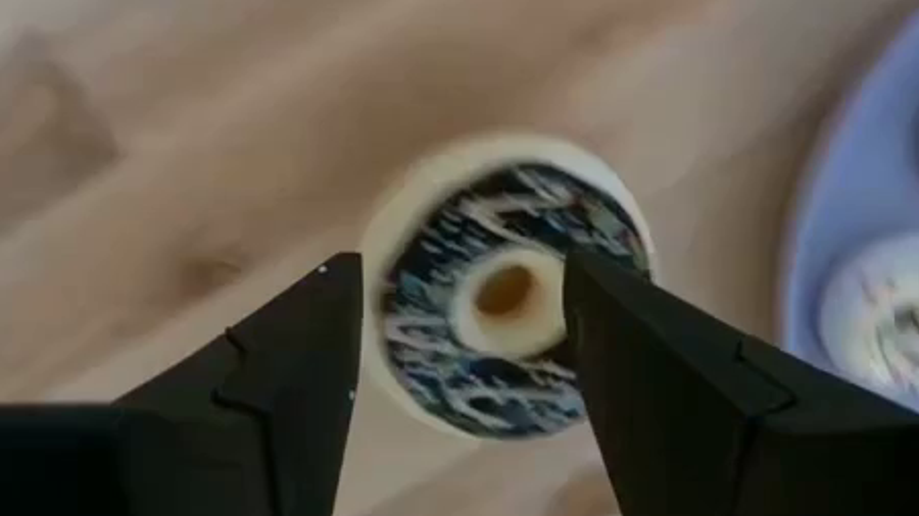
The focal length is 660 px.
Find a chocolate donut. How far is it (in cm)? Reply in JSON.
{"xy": [507, 288], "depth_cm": 16.6}
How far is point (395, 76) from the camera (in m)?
0.17
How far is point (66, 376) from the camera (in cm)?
18.3
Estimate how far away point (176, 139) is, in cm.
17.0
